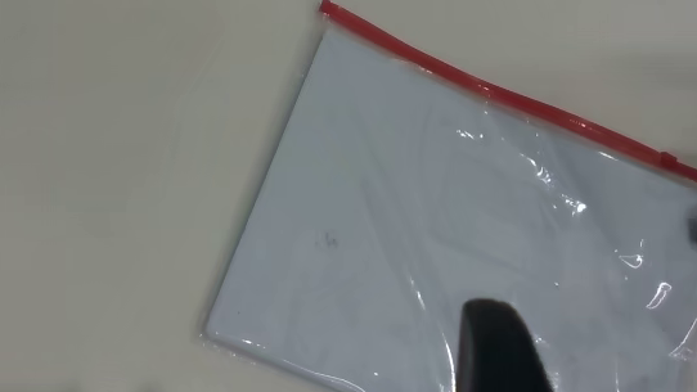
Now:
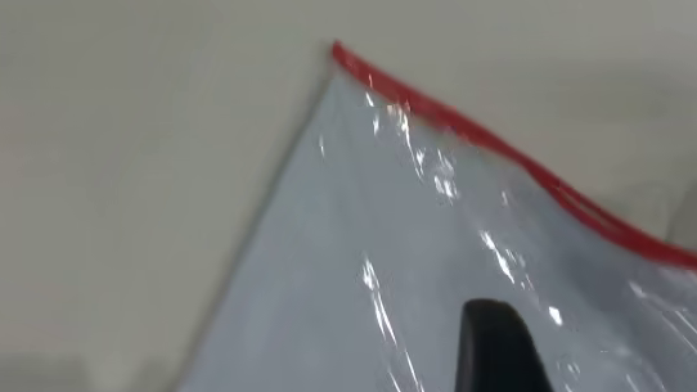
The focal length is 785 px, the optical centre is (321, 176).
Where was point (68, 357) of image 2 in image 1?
[70, 381]
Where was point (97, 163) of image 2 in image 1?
[99, 192]
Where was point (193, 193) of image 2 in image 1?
[192, 220]
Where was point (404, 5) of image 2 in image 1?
[396, 37]
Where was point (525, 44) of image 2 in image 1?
[514, 74]
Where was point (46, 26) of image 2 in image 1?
[51, 60]
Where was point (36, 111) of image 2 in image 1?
[41, 142]
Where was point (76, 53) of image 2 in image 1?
[80, 86]
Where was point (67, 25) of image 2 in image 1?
[71, 59]
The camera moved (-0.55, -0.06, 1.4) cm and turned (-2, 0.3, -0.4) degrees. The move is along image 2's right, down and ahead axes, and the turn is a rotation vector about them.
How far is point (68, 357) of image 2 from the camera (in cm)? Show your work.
In image 1: (70, 381)
Lens distortion: small
Without the rotation = (70, 381) rotated by (2, -0.3, 0.4) degrees = (66, 351)
Disparity in y = 351 - 357 = -6 px, too small to triangulate
Depth by eye ≈ 38.9 cm
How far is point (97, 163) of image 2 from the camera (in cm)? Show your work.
In image 1: (99, 192)
Lens distortion: small
Without the rotation = (99, 192) rotated by (2, -0.3, 0.4) degrees = (95, 163)
Disparity in x = 95 - 97 = -2 px, too small to triangulate
Depth by eye ≈ 42.2 cm
